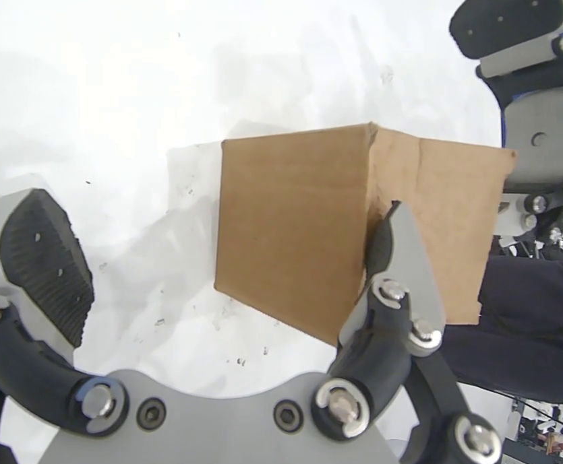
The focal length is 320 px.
- the spot at pixel <351, 289> depth (from camera) (metres): 0.122
- Euclidean distance the spot at pixel <510, 5> to the spot at pixel <332, 185> (metres): 0.154
- the spot at pixel <332, 185>/the spot at pixel <61, 320> closer to camera: spot at pixel <61, 320>
- less depth (the carton at <290, 229> vs the spot at pixel <510, 5>): carton at <290, 229>
- more distant: the spot at pixel <304, 304> or the spot at pixel <223, 141>: spot at pixel <223, 141>
- sensor-to-spot at pixel <393, 333> distance (metres): 0.084
